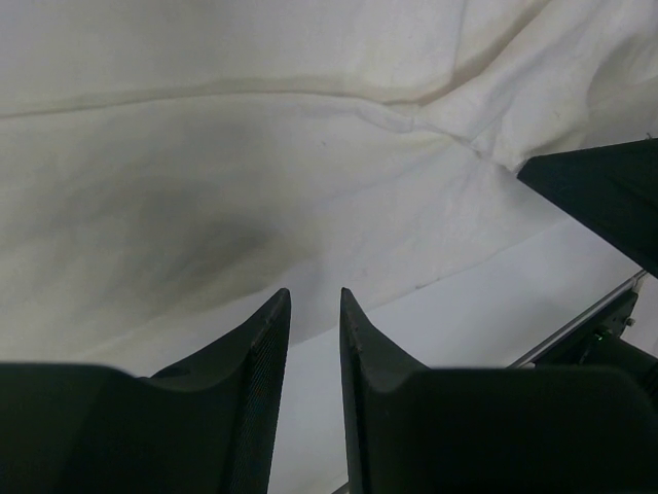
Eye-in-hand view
- How far is the surface at 394,72 from me, looking through this camera (cm)?
- Roughly 16.0 centimetres
- What is the distance between the camera and the surface at 438,98 (cm)?
- Roughly 17.7 centimetres
- I'm wondering how far the surface at 462,36 is from the surface at 148,112. Answer in cm.
- Roughly 13.3 centimetres
- Estimate the distance from the camera to the surface at 148,112. Answer in cm.
- Roughly 11.8 centimetres
- Which is the closer of the two, the surface at 490,145 or the surface at 273,38?
- The surface at 273,38
- Please report the distance between the lens and the surface at 462,36. Answer in cm.
- Roughly 17.2 centimetres
